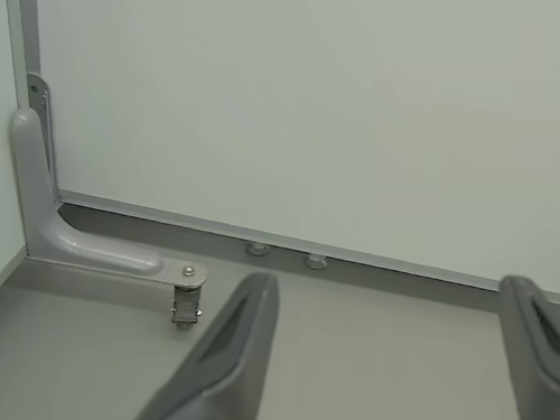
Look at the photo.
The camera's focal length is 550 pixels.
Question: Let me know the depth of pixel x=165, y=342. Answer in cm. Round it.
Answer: Its depth is about 73cm.

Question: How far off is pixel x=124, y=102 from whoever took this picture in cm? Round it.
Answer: I'd estimate 76cm.

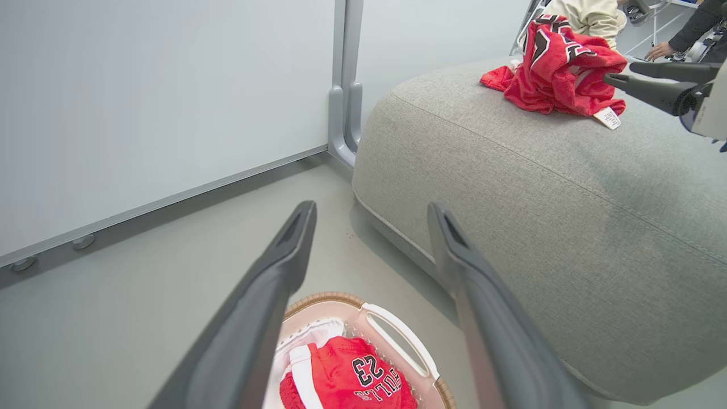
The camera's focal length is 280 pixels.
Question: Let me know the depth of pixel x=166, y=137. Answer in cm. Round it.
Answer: Its depth is about 49cm.

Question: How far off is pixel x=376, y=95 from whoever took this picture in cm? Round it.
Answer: I'd estimate 80cm.

